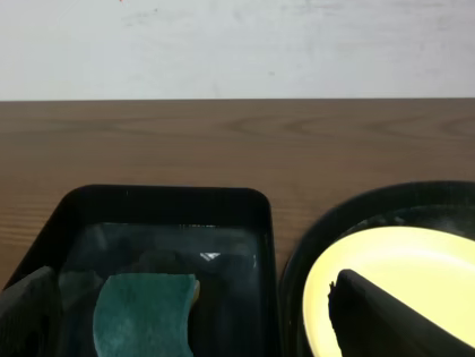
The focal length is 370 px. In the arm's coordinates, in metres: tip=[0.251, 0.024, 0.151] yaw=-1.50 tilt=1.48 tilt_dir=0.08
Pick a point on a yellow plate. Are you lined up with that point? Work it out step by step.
Yellow plate: pixel (471, 288)
Going straight down, the gripper lands: below the image
Gap right in the image ≈ 0.200 m
Gap up in the image ≈ 0.120 m
Image right, in the arm's axes = (cos(yaw), sin(yaw)) = (cos(-1.50), sin(-1.50)) = (0.071, -0.997)
Image up, in the arm's axes = (-sin(yaw), cos(yaw)) = (0.997, 0.071)
Move = gap right × image right + gap up × image up = 0.200 × (0.071, -0.997) + 0.120 × (0.997, 0.071) = (0.134, -0.191) m
Goal = tip + move = (0.251, 0.024) + (0.134, -0.191) = (0.385, -0.167) m
Distance to move = √(0.134² + (-0.191)²) = 0.233 m
Lined up (within 0.02 m)? 0.233 ≥ 0.02, so no
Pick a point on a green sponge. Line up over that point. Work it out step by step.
Green sponge: pixel (144, 304)
Going straight down, the gripper lands: below the image
Gap right in the image ≈ -0.041 m
Gap up in the image ≈ 0.097 m
Image right, in the arm's axes = (cos(yaw), sin(yaw)) = (cos(-1.50), sin(-1.50)) = (0.071, -0.997)
Image up, in the arm's axes = (-sin(yaw), cos(yaw)) = (0.997, 0.071)
Move = gap right × image right + gap up × image up = -0.041 × (0.071, -0.997) + 0.097 × (0.997, 0.071) = (0.094, 0.048) m
Goal = tip + move = (0.251, 0.024) + (0.094, 0.048) = (0.345, 0.072) m
Distance to move = √(0.094² + 0.048²) = 0.106 m
Lined up before moving (within 0.02 m)? 0.106 ≥ 0.02, so no
